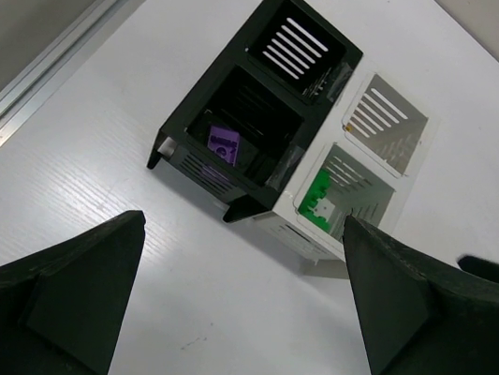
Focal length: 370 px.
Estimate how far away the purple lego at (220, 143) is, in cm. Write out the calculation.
Actual span ≈ 3.2 cm
Opposite edges: (207, 141), (238, 148)
Span in pixels = √((238 - 207)² + (148 - 141)²) = 32 px
Depth = focal length × actual span / span in pixels = 370 × 3.2 / 32 = 37.0 cm
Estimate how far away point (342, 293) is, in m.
0.44
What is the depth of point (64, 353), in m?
0.09
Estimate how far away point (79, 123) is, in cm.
37.6
